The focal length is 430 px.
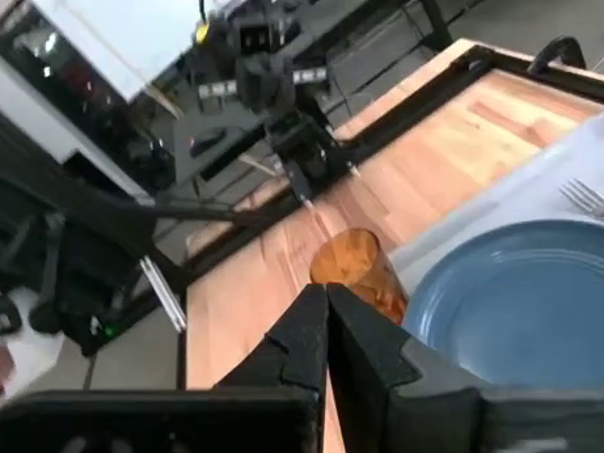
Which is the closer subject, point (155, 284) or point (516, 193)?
point (516, 193)

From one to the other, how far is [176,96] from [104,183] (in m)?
0.97

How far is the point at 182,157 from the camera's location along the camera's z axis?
4.076 feet

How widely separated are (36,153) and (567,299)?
2.454 feet

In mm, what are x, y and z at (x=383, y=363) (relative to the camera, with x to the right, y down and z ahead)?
(13, 21, 66)

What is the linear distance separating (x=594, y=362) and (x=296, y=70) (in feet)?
1.54

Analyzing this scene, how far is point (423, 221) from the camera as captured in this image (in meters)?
0.61

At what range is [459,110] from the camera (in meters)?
0.75

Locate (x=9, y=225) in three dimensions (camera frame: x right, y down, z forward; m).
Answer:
(-1.760, -0.004, 2.490)

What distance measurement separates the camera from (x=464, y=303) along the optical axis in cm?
48.0

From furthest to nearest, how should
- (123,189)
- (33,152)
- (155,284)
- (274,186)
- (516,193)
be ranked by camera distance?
(123,189) → (274,186) → (155,284) → (33,152) → (516,193)

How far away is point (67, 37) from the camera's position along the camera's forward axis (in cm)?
271.2

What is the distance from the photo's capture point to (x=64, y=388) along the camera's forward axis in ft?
8.02

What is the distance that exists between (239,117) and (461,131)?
671 millimetres

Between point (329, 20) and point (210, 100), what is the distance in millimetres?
658

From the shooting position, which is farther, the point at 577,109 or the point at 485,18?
the point at 485,18

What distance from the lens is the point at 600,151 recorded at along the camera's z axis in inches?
20.47

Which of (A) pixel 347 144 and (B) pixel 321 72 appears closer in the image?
(B) pixel 321 72

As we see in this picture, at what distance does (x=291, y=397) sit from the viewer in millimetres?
36

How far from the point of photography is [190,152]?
3.932 ft

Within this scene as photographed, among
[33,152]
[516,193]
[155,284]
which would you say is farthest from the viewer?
[155,284]

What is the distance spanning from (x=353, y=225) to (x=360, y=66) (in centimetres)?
283.0

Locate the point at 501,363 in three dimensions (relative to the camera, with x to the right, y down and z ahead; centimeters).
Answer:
(19.1, 13.2, 41.4)
